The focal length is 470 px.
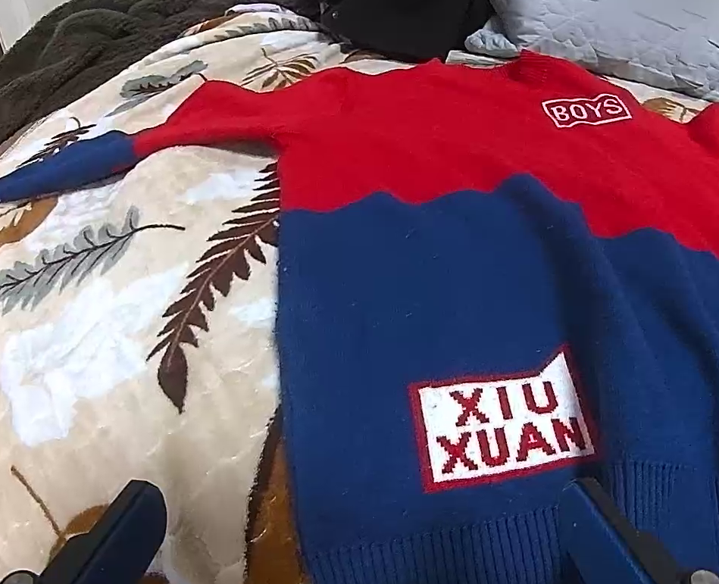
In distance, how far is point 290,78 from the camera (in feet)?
1.586

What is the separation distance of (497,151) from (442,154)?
1.72 inches

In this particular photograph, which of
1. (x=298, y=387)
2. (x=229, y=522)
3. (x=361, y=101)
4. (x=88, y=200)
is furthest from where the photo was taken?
(x=361, y=101)

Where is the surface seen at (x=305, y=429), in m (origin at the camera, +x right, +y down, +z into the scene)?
(-0.020, 0.051, 0.167)

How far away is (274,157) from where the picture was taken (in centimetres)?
31.9

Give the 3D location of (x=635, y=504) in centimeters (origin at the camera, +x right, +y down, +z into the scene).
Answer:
(9.4, 6.9, 12.6)

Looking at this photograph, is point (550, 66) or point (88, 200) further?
point (550, 66)

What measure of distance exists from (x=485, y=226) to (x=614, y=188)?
4.89 inches

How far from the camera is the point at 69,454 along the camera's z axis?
167mm

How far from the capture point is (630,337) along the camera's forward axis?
6.48 inches

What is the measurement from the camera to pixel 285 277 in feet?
0.731

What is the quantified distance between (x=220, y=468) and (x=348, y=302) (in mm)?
90

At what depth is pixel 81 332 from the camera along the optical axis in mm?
214

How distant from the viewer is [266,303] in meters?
0.219

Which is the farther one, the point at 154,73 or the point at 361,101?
the point at 154,73

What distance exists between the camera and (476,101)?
40.2 centimetres

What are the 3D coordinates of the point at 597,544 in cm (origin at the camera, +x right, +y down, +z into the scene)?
(5.0, 5.1, 7.7)

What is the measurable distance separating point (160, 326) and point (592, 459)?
0.200 m

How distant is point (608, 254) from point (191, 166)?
27.4 centimetres

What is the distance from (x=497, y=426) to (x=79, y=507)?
0.567 ft

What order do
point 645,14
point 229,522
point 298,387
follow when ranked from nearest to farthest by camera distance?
point 229,522, point 298,387, point 645,14

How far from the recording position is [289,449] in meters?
0.163
